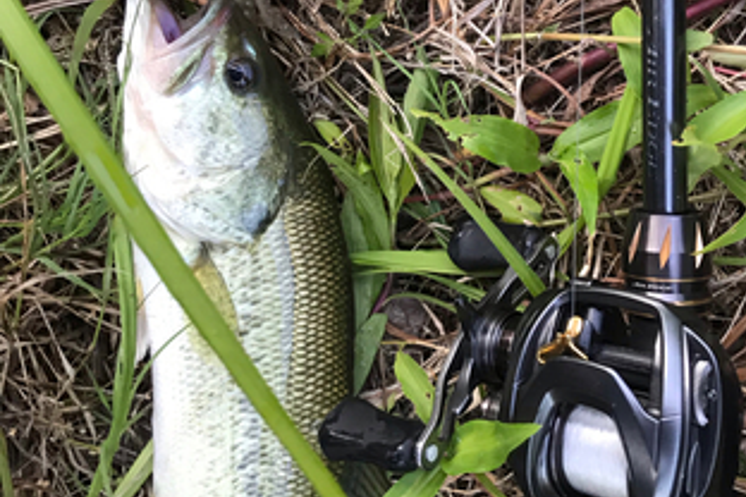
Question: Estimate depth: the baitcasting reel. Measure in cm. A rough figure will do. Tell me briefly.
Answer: Maybe 27 centimeters.

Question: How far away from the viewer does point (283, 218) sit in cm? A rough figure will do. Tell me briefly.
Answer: 33 centimeters, roughly.

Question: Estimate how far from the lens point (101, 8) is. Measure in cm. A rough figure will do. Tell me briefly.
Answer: Depth: 33 centimeters.

